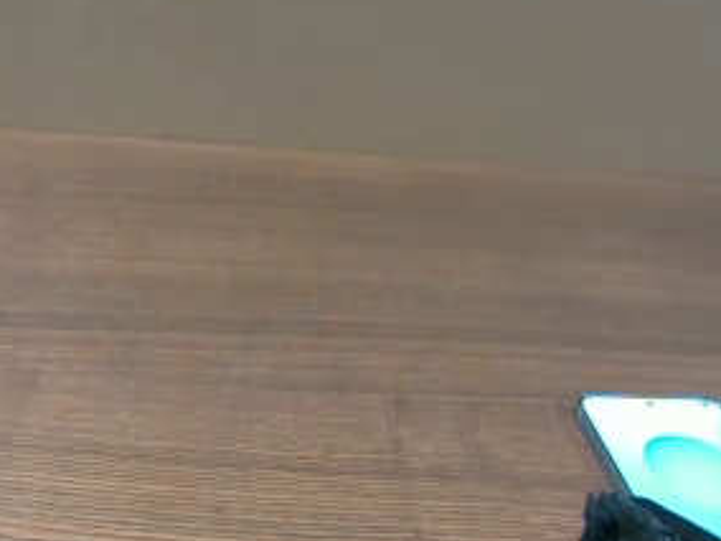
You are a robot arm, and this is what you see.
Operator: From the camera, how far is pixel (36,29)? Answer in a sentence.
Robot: Pixel (36,29) appears at a camera distance of 55.4 cm.
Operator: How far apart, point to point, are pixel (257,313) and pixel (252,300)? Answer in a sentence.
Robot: Taking depth into account, pixel (257,313) and pixel (252,300) are 1.1 cm apart.
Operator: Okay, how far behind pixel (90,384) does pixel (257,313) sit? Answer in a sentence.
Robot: Pixel (257,313) is more remote from the camera than pixel (90,384) by 7.0 cm.
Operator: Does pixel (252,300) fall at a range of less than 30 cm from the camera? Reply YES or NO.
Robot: NO
